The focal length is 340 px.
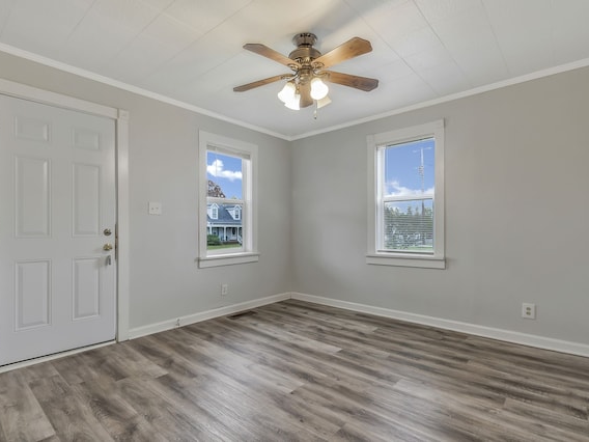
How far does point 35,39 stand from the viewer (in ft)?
8.07

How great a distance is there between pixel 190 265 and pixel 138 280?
591 millimetres

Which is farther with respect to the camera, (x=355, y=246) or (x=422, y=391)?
(x=355, y=246)

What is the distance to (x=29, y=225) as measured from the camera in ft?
8.74

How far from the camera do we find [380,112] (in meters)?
3.98

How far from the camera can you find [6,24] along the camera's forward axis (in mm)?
2267

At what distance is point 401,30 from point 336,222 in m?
2.52

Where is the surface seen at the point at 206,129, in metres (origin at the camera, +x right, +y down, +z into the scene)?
(-1.02, -1.07, 3.93)

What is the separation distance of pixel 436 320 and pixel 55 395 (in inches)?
134

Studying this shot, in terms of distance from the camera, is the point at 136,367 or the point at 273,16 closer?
the point at 273,16

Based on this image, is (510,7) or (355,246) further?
(355,246)

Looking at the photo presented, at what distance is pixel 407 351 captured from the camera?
2962 mm

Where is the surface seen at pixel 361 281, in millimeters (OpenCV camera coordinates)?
(833, 756, 4227)

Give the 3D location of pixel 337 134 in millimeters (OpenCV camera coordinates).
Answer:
(568, -1145, 4482)

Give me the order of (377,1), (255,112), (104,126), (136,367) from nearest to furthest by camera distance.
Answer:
(377,1) < (136,367) < (104,126) < (255,112)

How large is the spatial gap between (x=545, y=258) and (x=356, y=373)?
1990mm

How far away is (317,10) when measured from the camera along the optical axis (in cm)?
212

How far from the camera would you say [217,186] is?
417cm

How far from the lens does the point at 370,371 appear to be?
2560mm

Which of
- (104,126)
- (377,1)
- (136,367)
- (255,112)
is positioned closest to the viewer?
(377,1)

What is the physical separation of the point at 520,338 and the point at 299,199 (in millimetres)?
3035

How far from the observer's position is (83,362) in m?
2.70

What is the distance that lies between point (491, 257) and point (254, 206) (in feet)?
9.10
